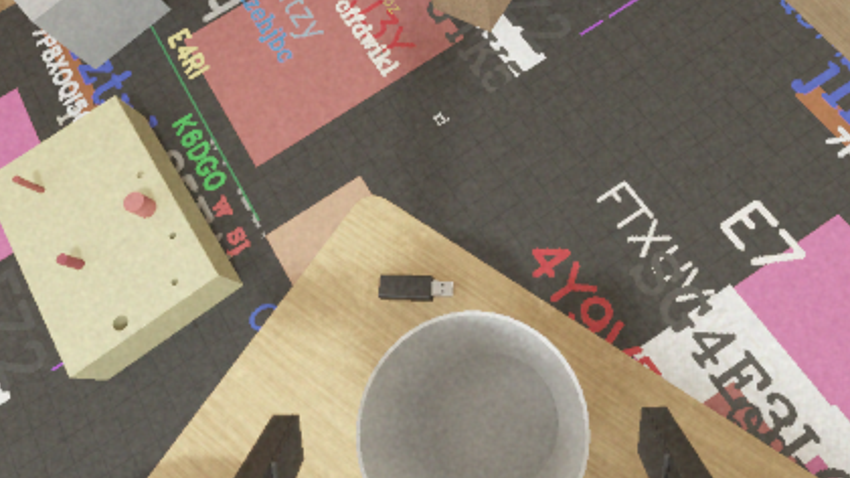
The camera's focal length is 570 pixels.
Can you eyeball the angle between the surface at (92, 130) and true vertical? About 90°
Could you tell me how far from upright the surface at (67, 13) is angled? About 0°
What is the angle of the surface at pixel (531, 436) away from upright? About 90°
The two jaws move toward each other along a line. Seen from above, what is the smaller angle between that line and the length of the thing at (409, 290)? About 4°
